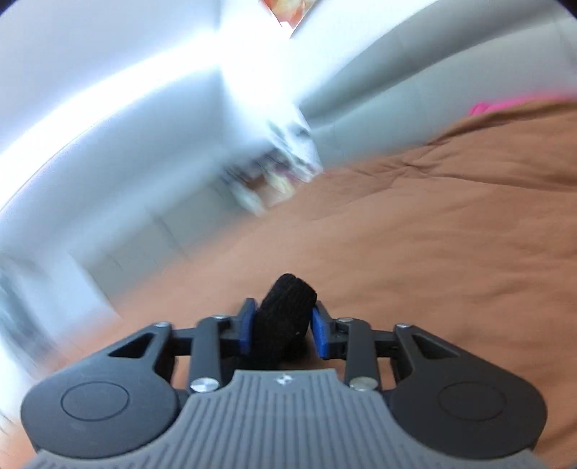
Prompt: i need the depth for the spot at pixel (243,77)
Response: 209.3cm

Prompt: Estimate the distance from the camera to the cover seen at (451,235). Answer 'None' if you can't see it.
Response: 28.1cm

